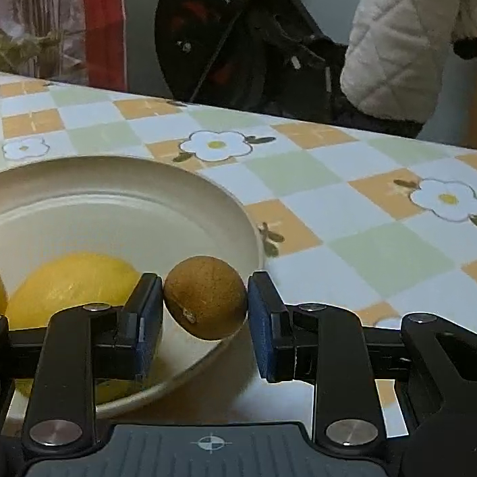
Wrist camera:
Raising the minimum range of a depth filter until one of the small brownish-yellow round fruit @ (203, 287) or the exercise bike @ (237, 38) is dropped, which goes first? the small brownish-yellow round fruit
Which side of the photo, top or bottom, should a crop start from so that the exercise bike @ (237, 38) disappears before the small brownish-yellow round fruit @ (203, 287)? top
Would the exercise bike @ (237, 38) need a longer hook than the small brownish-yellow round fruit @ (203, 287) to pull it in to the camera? yes
